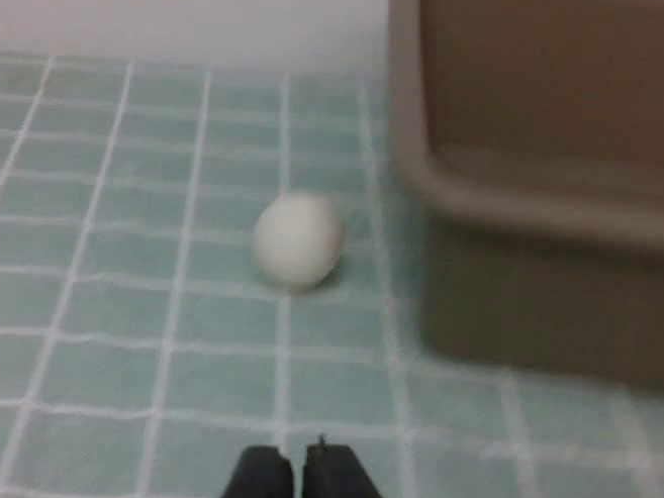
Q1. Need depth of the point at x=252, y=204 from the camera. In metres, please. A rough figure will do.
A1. 0.46 metres.

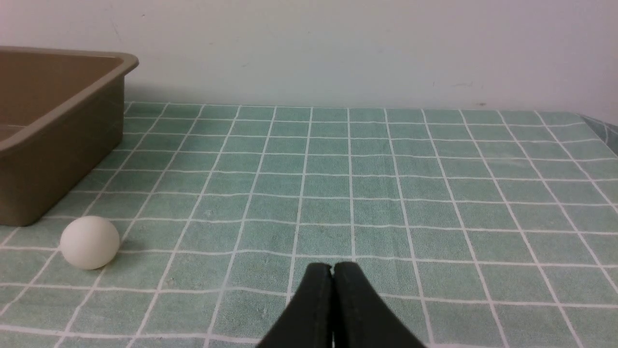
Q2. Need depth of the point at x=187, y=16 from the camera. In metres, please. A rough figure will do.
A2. 0.53 metres.

